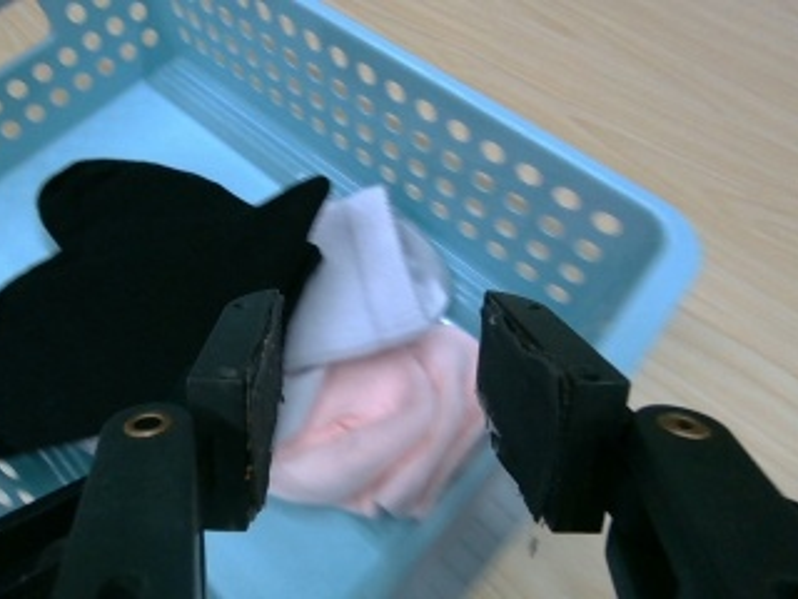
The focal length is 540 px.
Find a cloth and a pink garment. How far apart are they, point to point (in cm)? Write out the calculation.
Cloth: pixel (86, 338), depth ≈ 19.7 cm
Pink garment: pixel (380, 445), depth ≈ 19.1 cm
Difference in the image plane ≈ 11.3 cm
Depth difference = 19.7 − 19.1 = 0.6 cm
Distance = √(difference in the image plane² + depth difference²) = √(11.3² + 0.6²) = 11.3 cm
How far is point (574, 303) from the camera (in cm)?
20.9
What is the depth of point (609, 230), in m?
0.175
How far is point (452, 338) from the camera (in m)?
0.218
